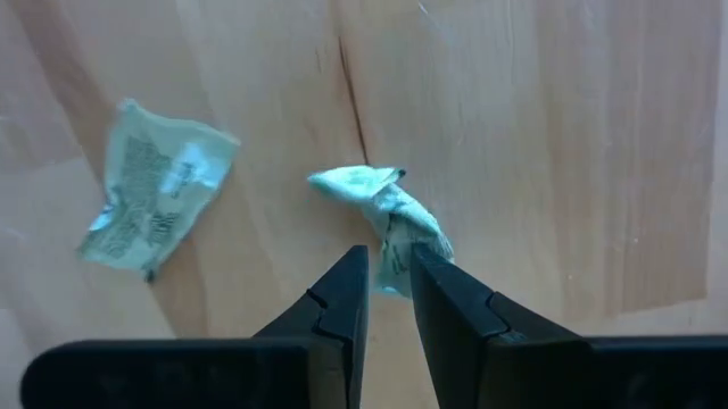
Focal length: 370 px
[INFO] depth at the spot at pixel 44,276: 0.128 metres
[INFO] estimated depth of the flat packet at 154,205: 0.110 metres
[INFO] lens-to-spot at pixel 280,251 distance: 0.119 metres
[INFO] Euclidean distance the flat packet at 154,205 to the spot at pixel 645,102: 0.140 metres
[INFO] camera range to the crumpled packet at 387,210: 0.106 metres
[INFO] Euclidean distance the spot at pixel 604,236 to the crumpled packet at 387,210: 0.066 metres
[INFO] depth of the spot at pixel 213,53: 0.100 metres
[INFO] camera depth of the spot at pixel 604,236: 0.110 metres
